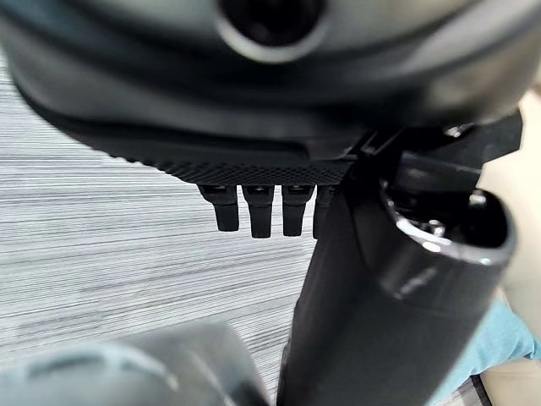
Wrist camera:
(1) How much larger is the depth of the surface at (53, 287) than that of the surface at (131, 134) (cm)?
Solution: 44.4 centimeters
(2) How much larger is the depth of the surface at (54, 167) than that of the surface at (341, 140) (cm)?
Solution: 51.5 centimeters
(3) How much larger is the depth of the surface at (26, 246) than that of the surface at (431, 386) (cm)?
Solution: 44.9 centimeters
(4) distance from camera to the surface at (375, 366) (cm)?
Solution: 6.6 centimeters
